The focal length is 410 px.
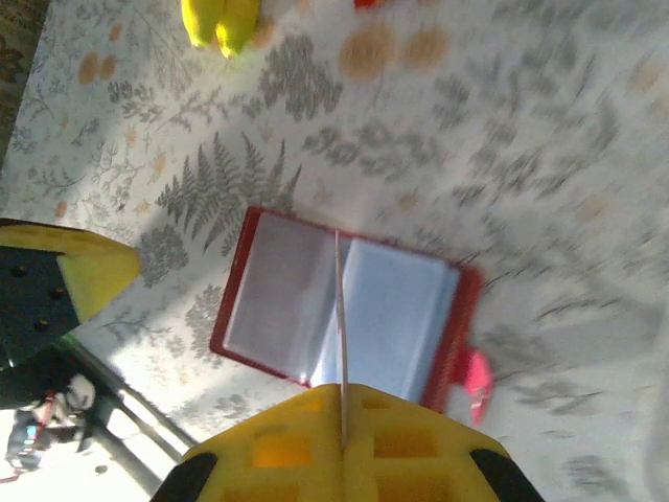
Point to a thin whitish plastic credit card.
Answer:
[340,315]

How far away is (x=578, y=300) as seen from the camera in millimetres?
198

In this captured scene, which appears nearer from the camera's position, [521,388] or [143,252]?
[521,388]

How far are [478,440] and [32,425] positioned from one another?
0.48m

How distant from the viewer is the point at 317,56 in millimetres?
295

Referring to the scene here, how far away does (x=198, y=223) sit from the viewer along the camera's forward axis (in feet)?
1.11

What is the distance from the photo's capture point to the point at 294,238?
0.27 m

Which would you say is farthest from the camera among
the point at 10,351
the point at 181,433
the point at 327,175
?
the point at 181,433

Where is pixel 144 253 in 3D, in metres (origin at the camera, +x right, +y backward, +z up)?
(-0.174, -0.367, -0.003)

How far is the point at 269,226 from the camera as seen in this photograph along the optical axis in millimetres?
274

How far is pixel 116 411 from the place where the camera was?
0.36 m

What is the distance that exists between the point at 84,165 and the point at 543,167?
44.6 centimetres

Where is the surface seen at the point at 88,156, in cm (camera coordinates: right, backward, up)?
(-26.8, -43.5, 10.1)

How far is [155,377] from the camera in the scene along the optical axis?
34.1 cm

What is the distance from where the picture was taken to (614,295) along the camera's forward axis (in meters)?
0.19

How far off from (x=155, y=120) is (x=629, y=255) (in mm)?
386

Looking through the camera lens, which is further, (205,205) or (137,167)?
(137,167)

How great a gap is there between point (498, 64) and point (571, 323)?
0.15m
